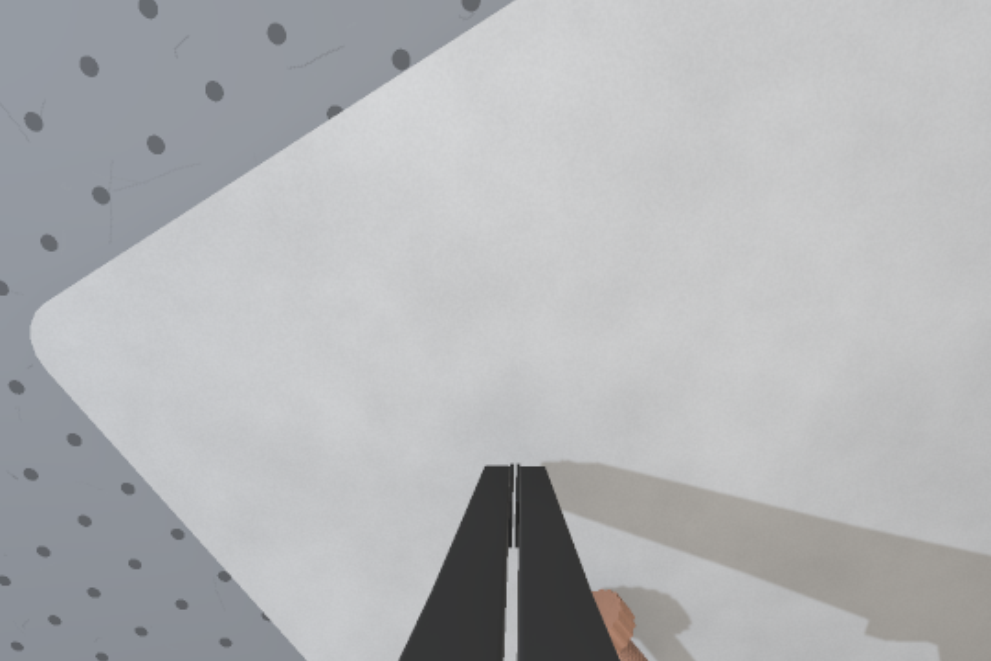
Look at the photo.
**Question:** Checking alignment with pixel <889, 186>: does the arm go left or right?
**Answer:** Right, judging by the image.

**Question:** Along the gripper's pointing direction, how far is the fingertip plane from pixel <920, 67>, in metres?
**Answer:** Approx. 0.012 metres.

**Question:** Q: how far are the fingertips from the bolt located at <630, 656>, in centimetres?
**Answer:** Close to 6.6 centimetres.

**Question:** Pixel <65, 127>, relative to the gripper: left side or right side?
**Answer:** Pretty sure it's left.

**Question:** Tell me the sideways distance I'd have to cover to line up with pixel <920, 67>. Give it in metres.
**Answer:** Around 0.088 metres to the right.

